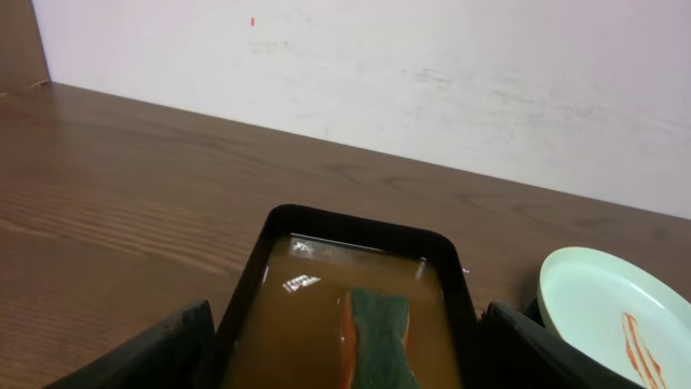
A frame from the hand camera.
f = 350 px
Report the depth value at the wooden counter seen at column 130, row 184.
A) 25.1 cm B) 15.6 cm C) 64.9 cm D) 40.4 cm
D) 40.4 cm
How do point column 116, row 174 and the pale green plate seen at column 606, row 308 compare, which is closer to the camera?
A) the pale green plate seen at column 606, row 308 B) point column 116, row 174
A) the pale green plate seen at column 606, row 308
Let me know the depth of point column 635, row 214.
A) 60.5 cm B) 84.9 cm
A) 60.5 cm
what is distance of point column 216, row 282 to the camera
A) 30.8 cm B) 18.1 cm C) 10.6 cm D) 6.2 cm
A) 30.8 cm
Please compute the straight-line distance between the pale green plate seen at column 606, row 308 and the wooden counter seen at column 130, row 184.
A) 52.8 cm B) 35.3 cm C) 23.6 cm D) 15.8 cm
A) 52.8 cm
